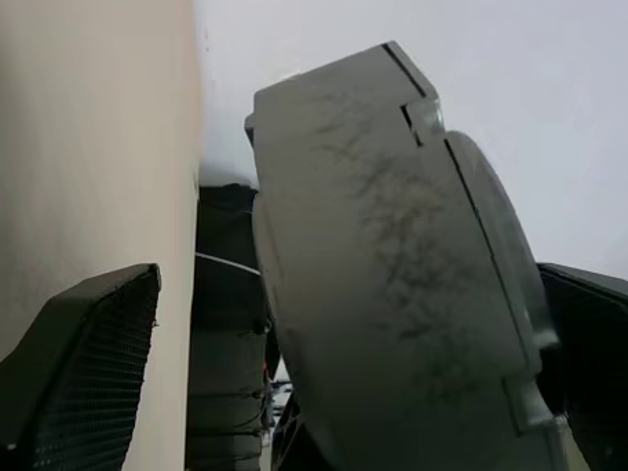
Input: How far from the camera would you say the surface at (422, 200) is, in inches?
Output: roughly 3.3 in
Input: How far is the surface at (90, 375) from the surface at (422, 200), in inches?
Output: roughly 2.1 in
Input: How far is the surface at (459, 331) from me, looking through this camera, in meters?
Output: roughly 0.078 m
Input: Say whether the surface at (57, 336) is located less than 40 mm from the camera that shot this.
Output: nope
